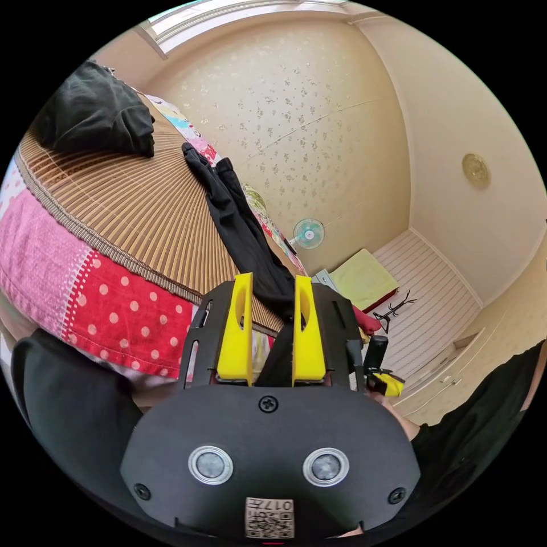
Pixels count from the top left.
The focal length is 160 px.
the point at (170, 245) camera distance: 9 in.
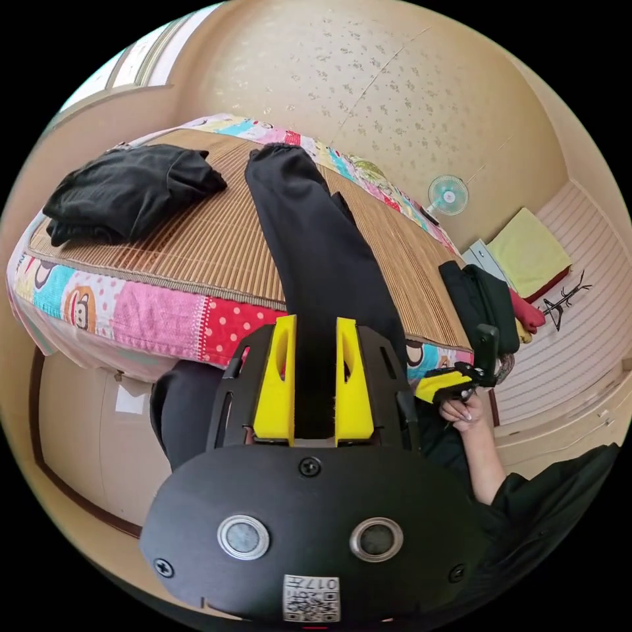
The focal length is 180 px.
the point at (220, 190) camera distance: 18 in.
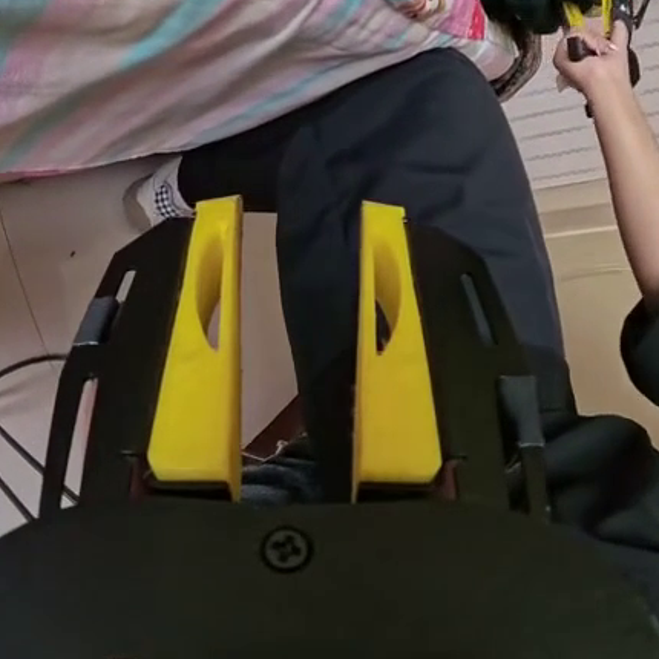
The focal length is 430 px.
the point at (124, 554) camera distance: 2 in.
